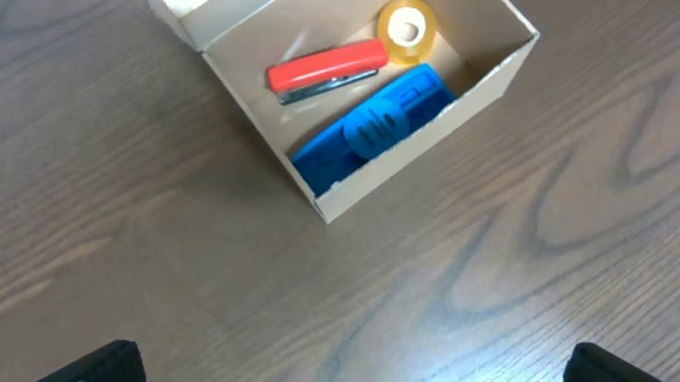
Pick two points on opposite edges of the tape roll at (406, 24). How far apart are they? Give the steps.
Real span ≈ 5.0 cm
Opposite edges: (378, 31), (436, 31)
Apparent span = 436 - 378 = 58 px
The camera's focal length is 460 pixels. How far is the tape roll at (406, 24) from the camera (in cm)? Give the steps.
Distance = focal length * real span / apparent span = 460 * 5.0 / 58 = 39.7 cm
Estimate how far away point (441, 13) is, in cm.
38.6
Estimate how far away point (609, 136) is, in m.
0.39
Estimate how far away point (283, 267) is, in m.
0.38
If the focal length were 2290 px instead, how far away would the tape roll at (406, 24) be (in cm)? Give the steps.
Distance = focal length * real span / apparent span = 2290 * 5.0 / 58 = 197.4 cm
